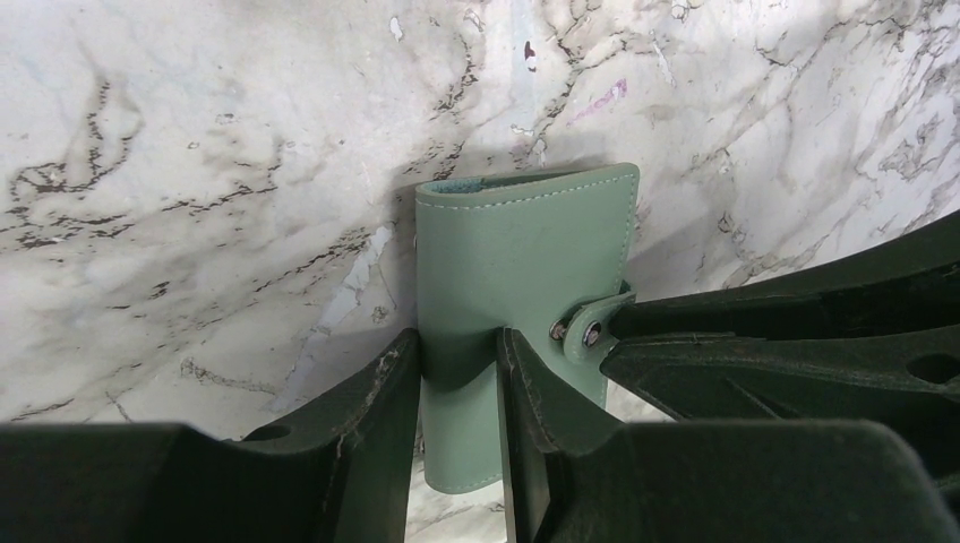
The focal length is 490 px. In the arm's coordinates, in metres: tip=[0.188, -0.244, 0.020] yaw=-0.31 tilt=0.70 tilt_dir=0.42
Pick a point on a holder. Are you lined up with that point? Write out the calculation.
Holder: at (528, 260)
Where the gripper would land if it went straight down: (460, 339)
Gap right in the image ≈ 0.017 m
Gap up in the image ≈ 0.025 m
Image right, in the arm's axes = (cos(yaw), sin(yaw)) = (cos(-0.31), sin(-0.31)) = (0.952, -0.305)
Image up, in the arm's axes = (-sin(yaw), cos(yaw)) = (0.305, 0.952)
Move = gap right × image right + gap up × image up = 0.017 × (0.952, -0.305) + 0.025 × (0.305, 0.952) = (0.024, 0.019) m
New position = tip + move = (0.188, -0.244) + (0.024, 0.019) = (0.212, -0.225) m
Distance to move = √(0.024² + 0.019²) = 0.031 m
Lined up (within 0.02 m)? 0.031 ≥ 0.02, so no
